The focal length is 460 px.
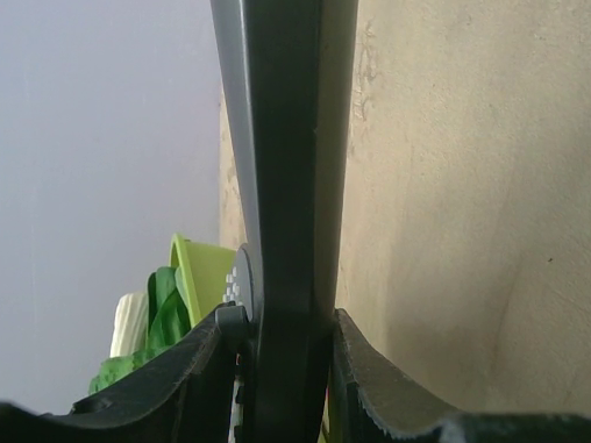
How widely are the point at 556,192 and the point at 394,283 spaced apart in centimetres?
10.1

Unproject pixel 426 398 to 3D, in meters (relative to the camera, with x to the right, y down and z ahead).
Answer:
(0.023, 0.031, 0.077)

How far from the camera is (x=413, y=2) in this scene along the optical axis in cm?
21.5

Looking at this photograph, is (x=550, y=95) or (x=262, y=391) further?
(x=550, y=95)

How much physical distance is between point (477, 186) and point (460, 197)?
1.1 cm

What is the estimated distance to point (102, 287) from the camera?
600 mm

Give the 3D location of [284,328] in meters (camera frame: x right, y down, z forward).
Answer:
(-0.003, 0.025, 0.105)

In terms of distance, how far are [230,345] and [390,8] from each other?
19.8 cm

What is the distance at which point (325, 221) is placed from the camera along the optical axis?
3.63 inches

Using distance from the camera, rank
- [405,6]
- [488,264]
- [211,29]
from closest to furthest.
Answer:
[488,264], [405,6], [211,29]

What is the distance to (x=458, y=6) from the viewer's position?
0.185 m

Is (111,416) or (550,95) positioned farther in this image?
(550,95)

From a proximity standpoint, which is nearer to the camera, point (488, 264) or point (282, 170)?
point (282, 170)

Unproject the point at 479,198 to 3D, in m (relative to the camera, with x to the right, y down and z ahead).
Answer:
(0.071, -0.009, 0.172)

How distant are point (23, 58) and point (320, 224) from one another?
0.601 meters

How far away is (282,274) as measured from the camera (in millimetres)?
98

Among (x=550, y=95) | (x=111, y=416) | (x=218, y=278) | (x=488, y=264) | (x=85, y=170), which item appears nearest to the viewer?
(x=111, y=416)

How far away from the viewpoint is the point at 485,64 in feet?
0.561

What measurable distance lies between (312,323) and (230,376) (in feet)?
0.074

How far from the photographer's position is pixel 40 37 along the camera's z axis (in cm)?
56.0

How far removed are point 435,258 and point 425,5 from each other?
0.114 meters

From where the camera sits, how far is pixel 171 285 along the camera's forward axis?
0.407m

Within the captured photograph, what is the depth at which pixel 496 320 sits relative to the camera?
16.3 centimetres
